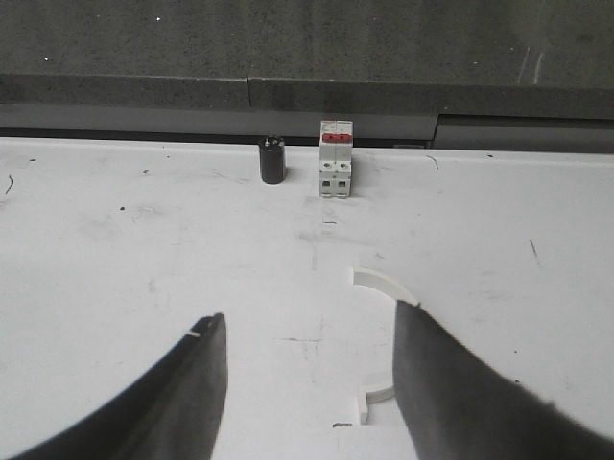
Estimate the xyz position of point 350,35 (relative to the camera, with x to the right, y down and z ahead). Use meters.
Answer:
(0.059, -0.235, 0.609)

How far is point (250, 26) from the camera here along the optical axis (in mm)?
631

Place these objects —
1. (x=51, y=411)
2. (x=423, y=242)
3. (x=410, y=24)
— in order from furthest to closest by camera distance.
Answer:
(x=410, y=24) > (x=423, y=242) > (x=51, y=411)

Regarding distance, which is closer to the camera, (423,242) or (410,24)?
(423,242)

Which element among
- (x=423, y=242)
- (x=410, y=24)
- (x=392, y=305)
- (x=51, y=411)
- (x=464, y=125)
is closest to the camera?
(x=51, y=411)

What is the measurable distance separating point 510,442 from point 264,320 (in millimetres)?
376

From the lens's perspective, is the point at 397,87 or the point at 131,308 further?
the point at 397,87

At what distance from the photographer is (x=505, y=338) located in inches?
16.17

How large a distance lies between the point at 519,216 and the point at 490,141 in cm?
11.9

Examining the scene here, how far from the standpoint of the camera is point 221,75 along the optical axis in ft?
1.776

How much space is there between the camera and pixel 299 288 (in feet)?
1.476

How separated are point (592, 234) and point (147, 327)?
0.450 metres

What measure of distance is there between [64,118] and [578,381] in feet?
2.060

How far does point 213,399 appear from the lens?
0.098m

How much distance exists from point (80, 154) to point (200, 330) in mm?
567

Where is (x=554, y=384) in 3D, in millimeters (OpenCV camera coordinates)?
(200, 133, 381)

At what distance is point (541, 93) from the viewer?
517 millimetres

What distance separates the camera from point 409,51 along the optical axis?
0.577 metres

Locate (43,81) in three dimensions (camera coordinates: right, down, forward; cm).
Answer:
(-30.4, -16.0, 55.6)

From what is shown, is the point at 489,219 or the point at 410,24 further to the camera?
the point at 410,24

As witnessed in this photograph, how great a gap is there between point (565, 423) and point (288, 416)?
32.7 cm

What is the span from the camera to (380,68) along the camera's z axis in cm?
54.7

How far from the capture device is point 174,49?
1.924 feet
